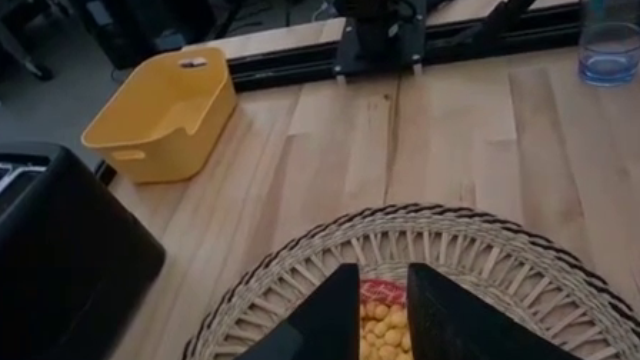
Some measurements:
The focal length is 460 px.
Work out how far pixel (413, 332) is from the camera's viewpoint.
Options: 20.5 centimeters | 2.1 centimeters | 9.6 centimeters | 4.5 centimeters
9.6 centimeters
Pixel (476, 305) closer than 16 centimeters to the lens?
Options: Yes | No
Yes
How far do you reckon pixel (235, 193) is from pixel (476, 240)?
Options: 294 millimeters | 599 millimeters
294 millimeters
